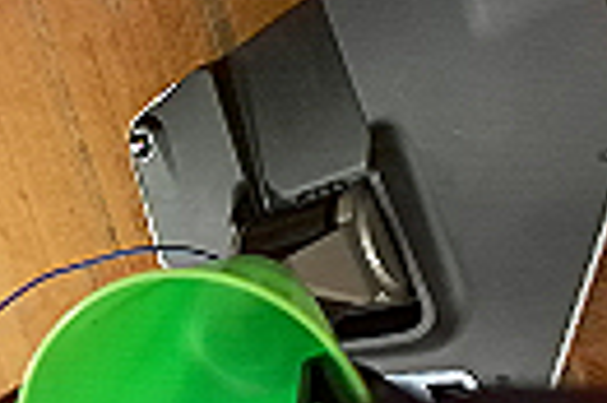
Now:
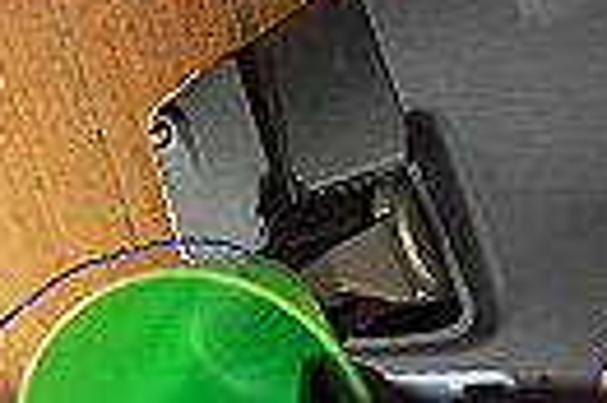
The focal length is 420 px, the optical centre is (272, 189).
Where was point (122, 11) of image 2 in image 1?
[104, 24]
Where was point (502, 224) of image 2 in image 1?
[459, 229]
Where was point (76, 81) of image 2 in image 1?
[58, 91]
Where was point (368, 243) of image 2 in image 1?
[330, 248]
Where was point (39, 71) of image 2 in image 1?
[21, 82]
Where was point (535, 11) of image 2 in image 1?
[483, 28]
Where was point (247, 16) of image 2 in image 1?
[225, 29]
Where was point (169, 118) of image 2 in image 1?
[146, 127]
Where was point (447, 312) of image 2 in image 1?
[408, 315]
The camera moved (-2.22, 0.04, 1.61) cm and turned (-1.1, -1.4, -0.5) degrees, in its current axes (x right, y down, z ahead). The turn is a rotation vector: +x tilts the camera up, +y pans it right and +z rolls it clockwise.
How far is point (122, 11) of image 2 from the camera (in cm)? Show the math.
In image 1: (104, 24)
Lens distortion: small
With the camera's turn undone = (104, 24) rotated by (1.1, 1.4, 0.5) degrees = (116, 15)
Shift in x = 116 - 122 = -6 px, too small to triangulate
Depth ≈ 104.4 cm
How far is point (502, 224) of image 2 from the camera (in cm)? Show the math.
In image 1: (459, 229)
Lens distortion: small
With the camera's turn undone = (459, 229) rotated by (1.1, 1.4, 0.5) degrees = (471, 223)
Shift in x = 471 - 502 = -31 px
Pixels from centre = 471 - 272 = 199 px
Depth = (focal length × move right - pixels from centre × move ahead) / shift = (420 × (-2.22) - 199 × 1.61) / (-31) = (-932.4 - 320.39) / (-31) = -1252.79 / (-31) = 40.4 cm
